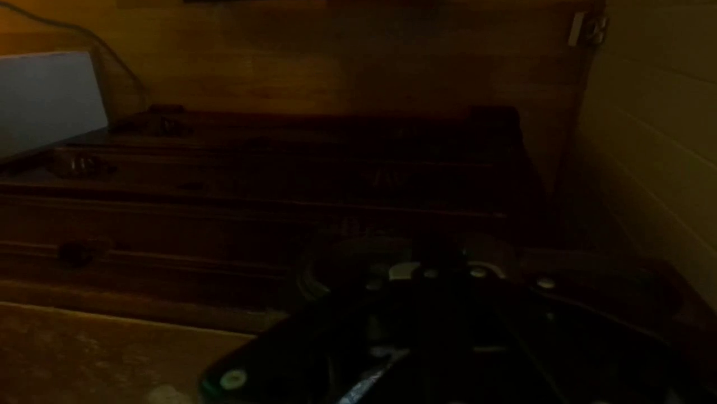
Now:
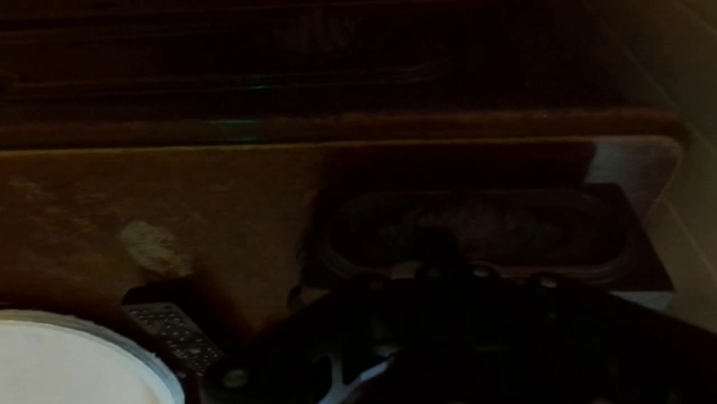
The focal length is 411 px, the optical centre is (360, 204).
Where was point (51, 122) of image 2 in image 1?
[126, 293]
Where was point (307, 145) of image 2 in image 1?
hidden
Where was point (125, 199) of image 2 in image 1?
[162, 365]
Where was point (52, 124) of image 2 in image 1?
[125, 296]
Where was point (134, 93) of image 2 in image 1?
[196, 269]
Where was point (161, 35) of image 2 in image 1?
[231, 217]
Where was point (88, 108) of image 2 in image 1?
[156, 283]
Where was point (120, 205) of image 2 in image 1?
[156, 369]
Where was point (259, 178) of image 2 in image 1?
hidden
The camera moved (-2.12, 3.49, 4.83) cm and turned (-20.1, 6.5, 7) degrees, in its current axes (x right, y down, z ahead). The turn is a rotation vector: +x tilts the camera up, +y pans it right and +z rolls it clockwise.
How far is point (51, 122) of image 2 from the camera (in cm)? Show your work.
Same point in image 1: (126, 293)
Lens distortion: small
Without the rotation = (126, 293) rotated by (20.1, -6.5, -7) degrees = (72, 181)
Parallax in y = 181 - 122 = 59 px
Pixels from centre = 181 - 204 = -23 px
Depth = (focal length · move down - pixels from centre · move ahead) / parallax = (411 · 3.49 - (-23) · 4.83) / 59 = (1434.39 - (-111.09)) / 59 = 1545.48 / 59 = 26.2 cm
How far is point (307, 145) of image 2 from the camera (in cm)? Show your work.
Same point in image 1: hidden, so can't triangulate
Estimated depth ≈ 25.1 cm
